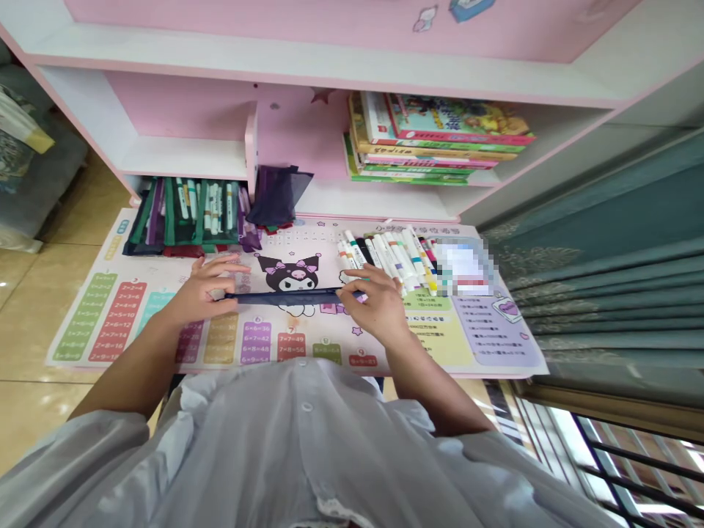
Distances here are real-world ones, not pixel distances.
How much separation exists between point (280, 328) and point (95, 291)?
338 millimetres

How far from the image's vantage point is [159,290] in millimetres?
320

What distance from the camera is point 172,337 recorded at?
247 mm

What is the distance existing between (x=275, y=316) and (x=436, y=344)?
29.2 cm

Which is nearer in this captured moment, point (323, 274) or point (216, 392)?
point (216, 392)

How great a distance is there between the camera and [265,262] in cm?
42.6

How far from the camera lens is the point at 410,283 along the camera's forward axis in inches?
18.83

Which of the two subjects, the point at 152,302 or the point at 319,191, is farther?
the point at 319,191

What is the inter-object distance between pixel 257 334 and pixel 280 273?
15.1 cm

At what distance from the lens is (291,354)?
0.364 meters

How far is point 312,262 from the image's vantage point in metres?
0.466

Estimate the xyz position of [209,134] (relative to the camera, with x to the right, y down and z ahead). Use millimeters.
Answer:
(-283, -359, 401)

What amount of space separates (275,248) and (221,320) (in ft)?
0.696

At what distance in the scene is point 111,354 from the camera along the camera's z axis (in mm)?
249

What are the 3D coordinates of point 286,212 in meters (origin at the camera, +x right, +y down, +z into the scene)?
(-0.131, -0.141, 0.451)

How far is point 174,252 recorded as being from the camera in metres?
0.344

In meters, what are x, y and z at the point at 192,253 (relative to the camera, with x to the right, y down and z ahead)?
(-0.294, -0.027, 0.363)

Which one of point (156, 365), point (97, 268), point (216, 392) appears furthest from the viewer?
point (97, 268)

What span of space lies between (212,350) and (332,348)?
0.199 meters

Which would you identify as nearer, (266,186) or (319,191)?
(266,186)

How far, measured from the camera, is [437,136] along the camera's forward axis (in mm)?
380

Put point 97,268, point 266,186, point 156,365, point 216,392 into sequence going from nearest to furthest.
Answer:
point 216,392
point 156,365
point 97,268
point 266,186

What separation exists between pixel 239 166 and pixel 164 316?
15.49 inches
